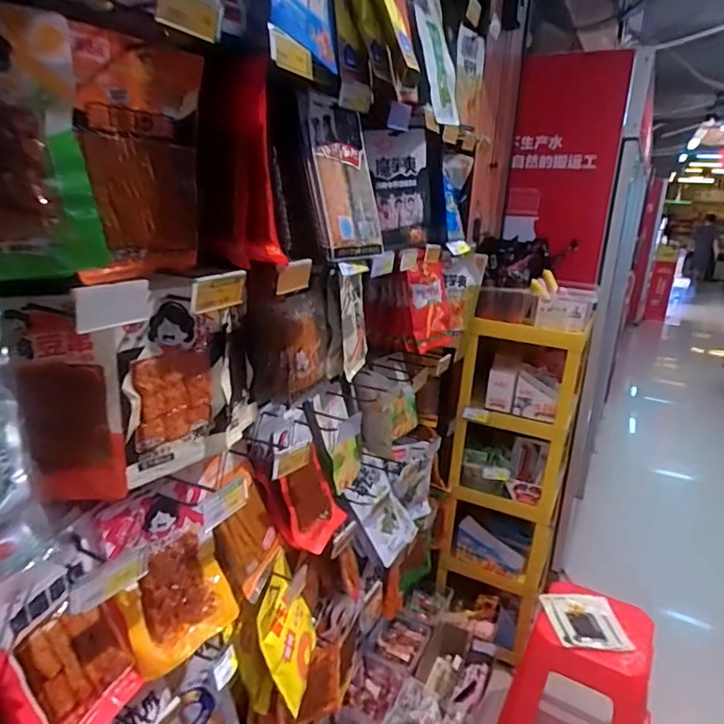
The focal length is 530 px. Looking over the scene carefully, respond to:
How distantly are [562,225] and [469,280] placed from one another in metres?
0.634

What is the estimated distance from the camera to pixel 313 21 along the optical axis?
724mm

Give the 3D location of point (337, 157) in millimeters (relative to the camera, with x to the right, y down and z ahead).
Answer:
(-39, -329, 860)

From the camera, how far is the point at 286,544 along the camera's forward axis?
1.069 meters

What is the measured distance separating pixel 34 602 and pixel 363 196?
73.9cm

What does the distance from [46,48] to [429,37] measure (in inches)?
32.98

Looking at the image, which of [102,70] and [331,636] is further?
[331,636]

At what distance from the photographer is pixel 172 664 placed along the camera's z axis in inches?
30.72

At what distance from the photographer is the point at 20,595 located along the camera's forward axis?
2.017 feet

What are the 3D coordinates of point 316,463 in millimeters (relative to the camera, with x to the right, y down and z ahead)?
(-101, 225, 1172)

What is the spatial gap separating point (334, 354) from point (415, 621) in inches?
45.64

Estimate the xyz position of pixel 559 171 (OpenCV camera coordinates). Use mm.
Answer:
(719, -692, 1937)

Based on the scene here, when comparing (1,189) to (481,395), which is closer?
(1,189)

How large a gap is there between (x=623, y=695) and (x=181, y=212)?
1564 millimetres

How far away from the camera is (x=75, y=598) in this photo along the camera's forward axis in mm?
537

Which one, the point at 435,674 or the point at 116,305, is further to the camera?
the point at 435,674

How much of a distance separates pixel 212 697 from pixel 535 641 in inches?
36.62

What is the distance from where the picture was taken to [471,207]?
1.659 m

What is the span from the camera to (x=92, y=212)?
0.540 metres

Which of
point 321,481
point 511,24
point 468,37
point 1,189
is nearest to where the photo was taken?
point 1,189

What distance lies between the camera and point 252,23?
68.1 centimetres

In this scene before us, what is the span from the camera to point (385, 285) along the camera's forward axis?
143.5 cm

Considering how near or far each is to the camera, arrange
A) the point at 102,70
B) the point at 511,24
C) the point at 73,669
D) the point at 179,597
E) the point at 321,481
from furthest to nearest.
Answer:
the point at 511,24 → the point at 321,481 → the point at 179,597 → the point at 73,669 → the point at 102,70
